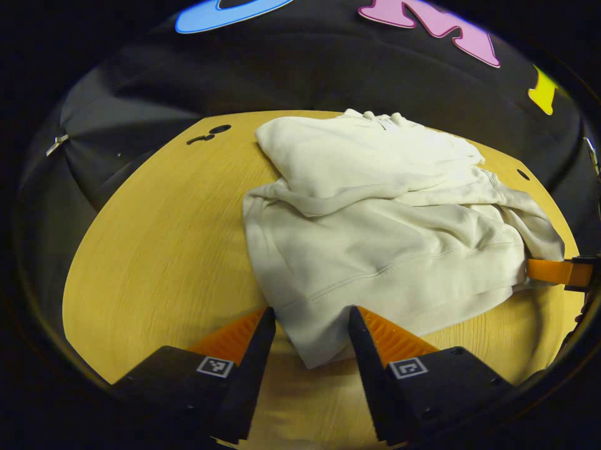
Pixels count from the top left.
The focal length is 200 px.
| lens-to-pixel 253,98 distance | 40.3 cm. |
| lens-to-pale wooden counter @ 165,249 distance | 18.5 cm. |
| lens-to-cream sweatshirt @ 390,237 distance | 16.4 cm. |
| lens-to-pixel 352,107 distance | 40.3 cm. |
